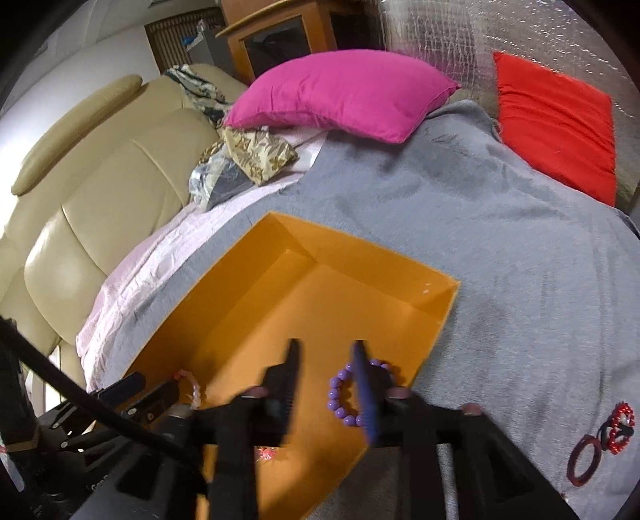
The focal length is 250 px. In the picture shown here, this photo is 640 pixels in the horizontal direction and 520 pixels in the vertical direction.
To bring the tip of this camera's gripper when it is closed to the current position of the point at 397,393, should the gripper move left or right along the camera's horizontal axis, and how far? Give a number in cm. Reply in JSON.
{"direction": "right", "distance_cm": 2.5}

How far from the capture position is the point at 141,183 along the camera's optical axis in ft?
1.347

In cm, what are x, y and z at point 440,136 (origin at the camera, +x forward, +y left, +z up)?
(33.1, -19.7, 24.9)

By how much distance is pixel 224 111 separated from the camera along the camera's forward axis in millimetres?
533

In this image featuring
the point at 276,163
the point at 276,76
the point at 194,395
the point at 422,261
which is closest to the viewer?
the point at 194,395

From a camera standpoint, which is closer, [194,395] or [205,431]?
[205,431]

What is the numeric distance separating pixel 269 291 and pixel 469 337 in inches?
8.20

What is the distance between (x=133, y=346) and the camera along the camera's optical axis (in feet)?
0.879

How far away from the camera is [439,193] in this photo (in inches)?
12.81

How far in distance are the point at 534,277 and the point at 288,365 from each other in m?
0.277

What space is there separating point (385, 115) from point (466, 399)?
322mm

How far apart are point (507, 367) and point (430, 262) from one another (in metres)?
0.136

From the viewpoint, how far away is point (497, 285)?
0.210m

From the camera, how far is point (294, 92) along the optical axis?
0.983 ft

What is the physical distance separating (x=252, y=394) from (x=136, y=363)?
191 mm

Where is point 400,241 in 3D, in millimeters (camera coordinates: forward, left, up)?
(275, -88, 47)

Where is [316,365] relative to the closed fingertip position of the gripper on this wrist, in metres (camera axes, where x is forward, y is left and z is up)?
(0.075, 0.008, -0.035)

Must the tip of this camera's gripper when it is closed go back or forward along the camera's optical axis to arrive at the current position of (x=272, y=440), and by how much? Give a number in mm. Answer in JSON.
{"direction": "back", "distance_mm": 59}

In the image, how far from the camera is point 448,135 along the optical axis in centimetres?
32.9

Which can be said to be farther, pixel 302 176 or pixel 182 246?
pixel 302 176

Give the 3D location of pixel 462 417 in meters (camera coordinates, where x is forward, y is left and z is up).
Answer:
(0.066, -0.048, -0.047)

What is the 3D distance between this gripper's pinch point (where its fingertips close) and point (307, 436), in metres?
0.095

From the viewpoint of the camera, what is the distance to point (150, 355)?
19.1 centimetres

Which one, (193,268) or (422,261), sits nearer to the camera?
(422,261)

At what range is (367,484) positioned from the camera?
5.45 inches

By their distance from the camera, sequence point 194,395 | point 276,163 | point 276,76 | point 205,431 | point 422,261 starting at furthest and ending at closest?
point 276,163, point 276,76, point 422,261, point 194,395, point 205,431

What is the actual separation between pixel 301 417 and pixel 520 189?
1.467 ft
